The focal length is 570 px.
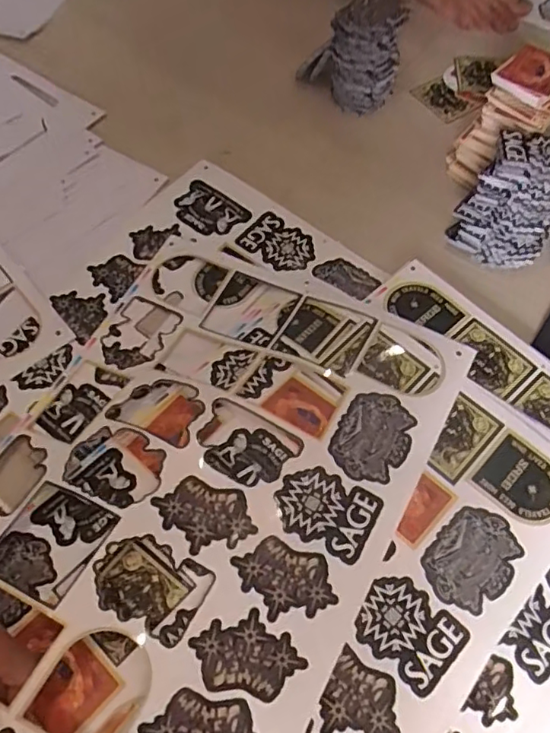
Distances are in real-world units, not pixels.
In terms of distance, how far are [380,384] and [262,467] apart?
12.4 cm

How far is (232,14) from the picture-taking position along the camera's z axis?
0.836m

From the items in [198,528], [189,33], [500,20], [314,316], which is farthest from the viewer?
[189,33]

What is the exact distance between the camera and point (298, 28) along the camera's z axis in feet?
2.907

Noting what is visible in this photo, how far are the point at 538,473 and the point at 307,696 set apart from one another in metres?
0.245

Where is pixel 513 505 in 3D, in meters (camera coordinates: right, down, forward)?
(0.185, 0.108, 0.434)

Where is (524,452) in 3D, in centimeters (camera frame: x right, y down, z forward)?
(20.3, 7.0, 45.6)

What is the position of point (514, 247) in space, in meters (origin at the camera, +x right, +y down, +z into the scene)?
(0.232, -0.115, 0.554)

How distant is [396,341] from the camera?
503 millimetres

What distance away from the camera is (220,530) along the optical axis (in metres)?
0.420

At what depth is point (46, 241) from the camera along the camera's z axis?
0.587m

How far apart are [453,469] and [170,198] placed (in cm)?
39.1

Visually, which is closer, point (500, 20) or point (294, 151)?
point (294, 151)

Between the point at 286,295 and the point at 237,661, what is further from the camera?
the point at 286,295

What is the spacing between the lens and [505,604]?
1.312 feet

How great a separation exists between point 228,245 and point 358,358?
18.9 centimetres

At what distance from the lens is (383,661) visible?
38.1 centimetres

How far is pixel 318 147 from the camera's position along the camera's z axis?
26.28 inches

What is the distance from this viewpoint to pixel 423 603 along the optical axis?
15.68 inches

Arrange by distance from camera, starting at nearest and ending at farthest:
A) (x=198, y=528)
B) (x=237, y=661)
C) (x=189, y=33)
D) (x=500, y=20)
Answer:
(x=237, y=661) < (x=198, y=528) < (x=500, y=20) < (x=189, y=33)

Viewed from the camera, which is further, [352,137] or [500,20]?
[500,20]

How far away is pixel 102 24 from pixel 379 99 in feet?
1.193

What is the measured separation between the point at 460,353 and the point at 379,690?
28.1 centimetres
